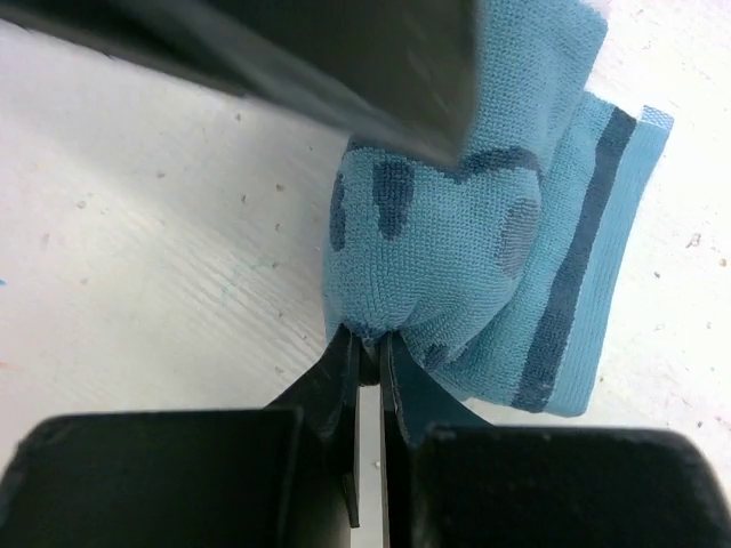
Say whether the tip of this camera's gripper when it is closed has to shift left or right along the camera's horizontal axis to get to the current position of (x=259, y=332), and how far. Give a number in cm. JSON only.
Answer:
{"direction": "left", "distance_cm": 4.7}

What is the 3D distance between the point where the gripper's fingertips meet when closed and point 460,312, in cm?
3.3

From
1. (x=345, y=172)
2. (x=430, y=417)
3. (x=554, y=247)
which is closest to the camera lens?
(x=430, y=417)

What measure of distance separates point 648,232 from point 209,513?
0.651ft

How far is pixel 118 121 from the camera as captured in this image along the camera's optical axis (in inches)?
7.23

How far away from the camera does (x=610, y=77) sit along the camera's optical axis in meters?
0.177

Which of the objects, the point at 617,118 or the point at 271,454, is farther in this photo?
the point at 617,118

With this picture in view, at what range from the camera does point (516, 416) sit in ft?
0.607

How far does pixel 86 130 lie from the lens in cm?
18.4

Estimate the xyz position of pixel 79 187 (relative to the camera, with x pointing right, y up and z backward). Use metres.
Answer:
(-0.124, 0.039, -0.186)

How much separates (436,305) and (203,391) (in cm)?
11.7

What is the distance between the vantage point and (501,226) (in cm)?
12.6

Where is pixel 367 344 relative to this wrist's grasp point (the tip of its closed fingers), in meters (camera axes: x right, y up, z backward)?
(-0.001, 0.000, 0.021)

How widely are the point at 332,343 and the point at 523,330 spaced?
0.241 feet

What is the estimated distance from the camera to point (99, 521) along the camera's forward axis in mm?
29

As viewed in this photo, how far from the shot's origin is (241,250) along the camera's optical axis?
0.186 m

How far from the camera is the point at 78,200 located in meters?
0.186

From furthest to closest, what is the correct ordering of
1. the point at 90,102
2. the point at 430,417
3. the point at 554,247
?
the point at 90,102, the point at 554,247, the point at 430,417

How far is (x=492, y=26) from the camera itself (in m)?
0.112

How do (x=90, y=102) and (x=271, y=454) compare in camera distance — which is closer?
(x=271, y=454)

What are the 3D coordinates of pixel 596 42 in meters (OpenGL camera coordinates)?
(0.064, 0.069, -0.129)

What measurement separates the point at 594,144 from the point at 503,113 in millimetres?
70

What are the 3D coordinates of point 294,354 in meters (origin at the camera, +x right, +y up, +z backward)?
(-0.034, -0.031, -0.189)

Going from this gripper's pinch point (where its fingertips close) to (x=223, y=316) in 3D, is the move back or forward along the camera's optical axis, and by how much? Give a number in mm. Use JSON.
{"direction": "forward", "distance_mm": 39}

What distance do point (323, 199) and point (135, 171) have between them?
0.261ft

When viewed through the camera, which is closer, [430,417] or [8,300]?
[430,417]
